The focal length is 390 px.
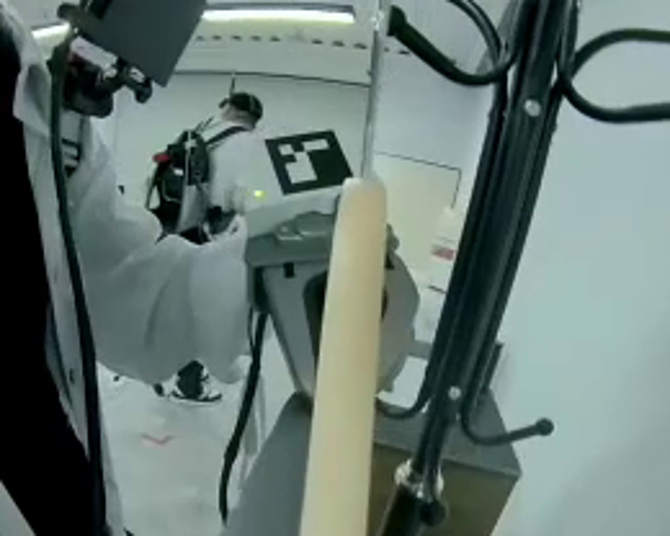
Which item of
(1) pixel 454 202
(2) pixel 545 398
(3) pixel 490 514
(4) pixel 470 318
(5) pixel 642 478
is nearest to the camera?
(4) pixel 470 318

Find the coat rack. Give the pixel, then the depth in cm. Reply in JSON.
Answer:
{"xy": [521, 184], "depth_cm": 29.1}

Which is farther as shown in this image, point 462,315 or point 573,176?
point 573,176

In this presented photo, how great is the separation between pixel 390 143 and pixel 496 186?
4162mm

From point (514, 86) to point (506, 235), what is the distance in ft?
0.385

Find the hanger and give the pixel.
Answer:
[519, 114]

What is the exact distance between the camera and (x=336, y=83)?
14.841 feet

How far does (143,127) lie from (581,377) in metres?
5.321

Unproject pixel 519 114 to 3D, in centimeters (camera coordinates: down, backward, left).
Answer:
(-12.3, -28.7, -13.8)

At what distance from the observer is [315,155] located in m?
0.305

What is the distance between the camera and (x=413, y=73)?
4.222 m

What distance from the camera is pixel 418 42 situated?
0.891 ft

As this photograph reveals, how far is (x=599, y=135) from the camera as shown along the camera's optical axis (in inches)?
36.95

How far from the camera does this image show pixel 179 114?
15.229 ft

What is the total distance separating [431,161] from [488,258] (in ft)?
13.358

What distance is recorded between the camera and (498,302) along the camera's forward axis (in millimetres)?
307

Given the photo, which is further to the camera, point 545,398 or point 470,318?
point 545,398

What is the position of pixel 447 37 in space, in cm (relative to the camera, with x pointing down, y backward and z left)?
(-215.0, -342.9, -98.2)

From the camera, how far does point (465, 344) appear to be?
312 mm
